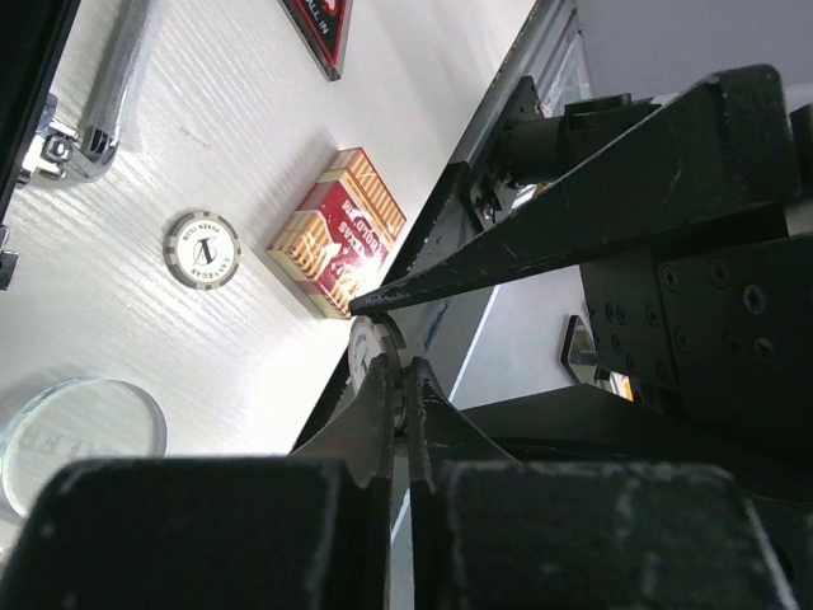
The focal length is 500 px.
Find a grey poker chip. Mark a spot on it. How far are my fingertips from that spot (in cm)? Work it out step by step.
Where the fingertips would meet: at (404, 367), depth ≈ 14.9 cm
Grey poker chip: at (201, 244), depth ≈ 24.9 cm
Forward = object depth − fingertip depth = 24.9 − 14.9 = 10.0 cm
Right of the fingertips ≈ -10.4 cm
Down from the fingertips ≈ -5.0 cm
Total distance = √(forward² + right² + down²) = √(10.0² + (-10.4)² + (-5.0)²) = 15.3 cm
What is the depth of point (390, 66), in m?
0.36
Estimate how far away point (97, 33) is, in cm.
20.7
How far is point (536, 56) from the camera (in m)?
0.56
